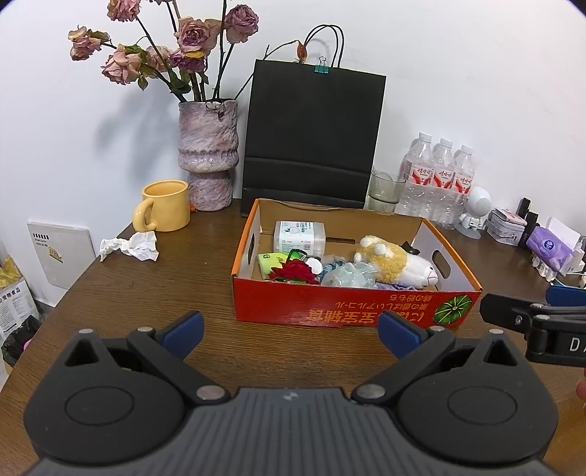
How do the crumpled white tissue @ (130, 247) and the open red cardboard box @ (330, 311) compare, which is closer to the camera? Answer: The open red cardboard box
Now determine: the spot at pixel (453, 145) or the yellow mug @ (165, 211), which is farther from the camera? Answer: The spot at pixel (453, 145)
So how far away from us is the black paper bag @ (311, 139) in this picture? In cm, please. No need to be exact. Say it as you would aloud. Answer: Fifty centimetres
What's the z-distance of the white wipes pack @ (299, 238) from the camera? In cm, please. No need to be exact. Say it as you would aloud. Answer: Forty-three centimetres
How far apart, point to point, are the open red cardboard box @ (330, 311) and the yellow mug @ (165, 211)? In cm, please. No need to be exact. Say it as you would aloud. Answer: Thirty-five centimetres
